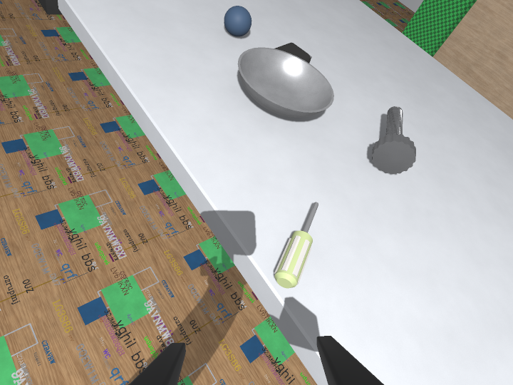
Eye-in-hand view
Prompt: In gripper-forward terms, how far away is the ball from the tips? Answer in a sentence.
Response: Along where the gripper points, the separation between its tips and the ball is 13.8 in.

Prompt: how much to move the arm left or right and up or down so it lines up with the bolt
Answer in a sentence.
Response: Relative to where the gripper currently aims, the bolt lies 6.3 in right and 3.6 in up.

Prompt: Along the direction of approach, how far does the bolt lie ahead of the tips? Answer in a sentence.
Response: Depth-wise, along the approach, the bolt lies in front of the fingers by 9.4 in.

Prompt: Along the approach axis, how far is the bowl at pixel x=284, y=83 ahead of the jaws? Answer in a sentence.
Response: Depth-wise, along the approach, the bowl lies in front of the fingers by 12.8 in.

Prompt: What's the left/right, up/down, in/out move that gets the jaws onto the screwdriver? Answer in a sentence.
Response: The TCP reaches the screwdriver after a tool-frame translation of 1.4 in right, 0.2 in up and 4.6 in forward.

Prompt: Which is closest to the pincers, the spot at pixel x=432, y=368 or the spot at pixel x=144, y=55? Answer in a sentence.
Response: Between the spot at pixel x=432, y=368 and the spot at pixel x=144, y=55, the end effector is closest to the spot at pixel x=432, y=368.

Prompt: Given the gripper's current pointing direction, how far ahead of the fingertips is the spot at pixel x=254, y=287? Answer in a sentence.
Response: Moving straight along its axis, the tool tip reaches the level of the spot at pixel x=254, y=287 after 5.1 in.

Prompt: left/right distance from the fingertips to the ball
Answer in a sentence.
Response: The left/right gap between the gripper fingers and the ball measures 0.7 in left.

